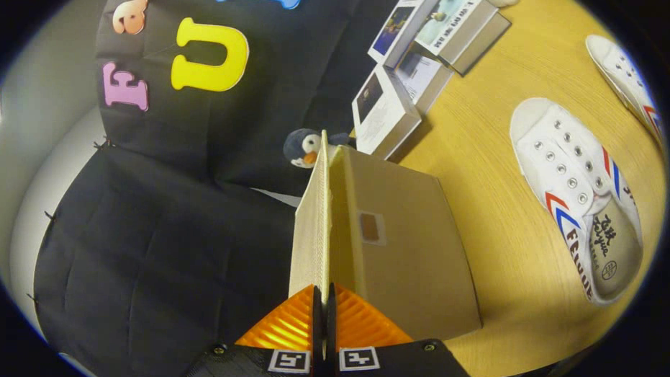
The wooden table at (496, 162) sits 25.4 centimeters from the camera.
The z-distance from the camera to the small penguin toy at (303, 147) is 52.0 centimeters.
The depth of the surface at (186, 168) is 101.1 centimeters.
